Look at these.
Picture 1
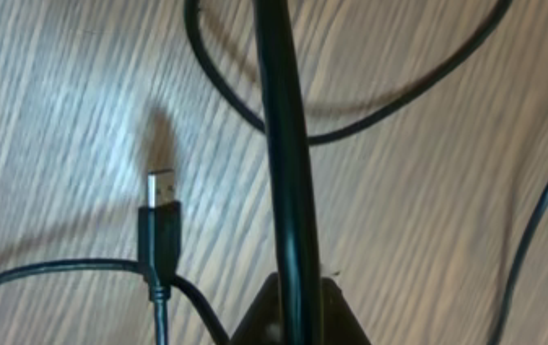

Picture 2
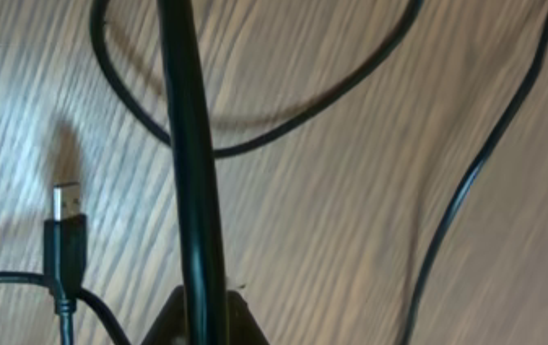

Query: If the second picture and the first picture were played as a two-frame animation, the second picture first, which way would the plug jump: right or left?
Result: right
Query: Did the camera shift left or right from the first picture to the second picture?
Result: right
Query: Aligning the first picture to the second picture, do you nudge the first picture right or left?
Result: left
